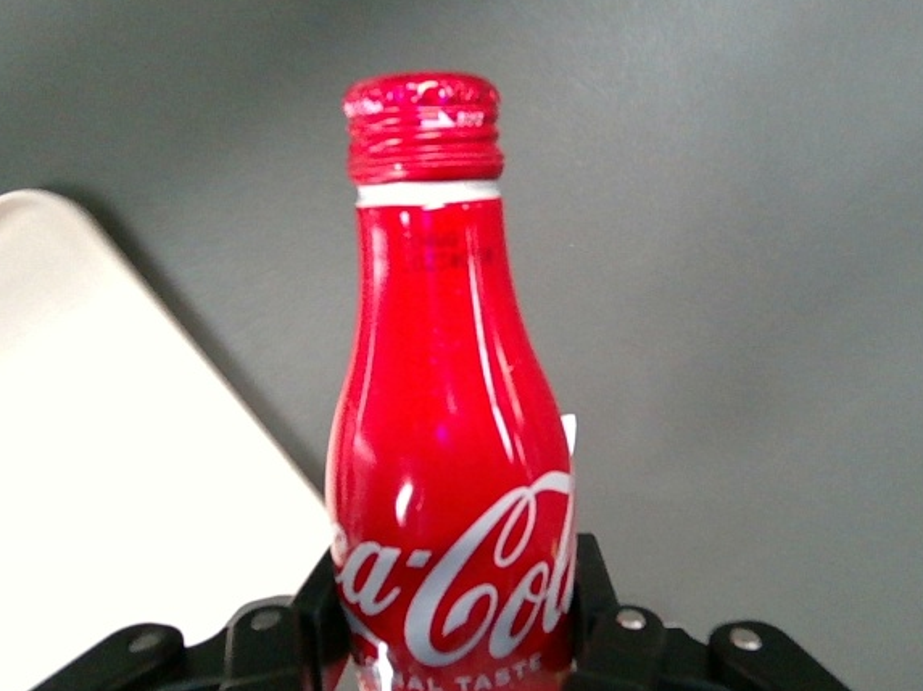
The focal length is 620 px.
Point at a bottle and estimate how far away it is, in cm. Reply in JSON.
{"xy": [451, 501], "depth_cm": 10.4}
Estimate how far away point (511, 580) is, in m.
0.11
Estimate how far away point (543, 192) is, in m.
0.33
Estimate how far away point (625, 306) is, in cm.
34.2
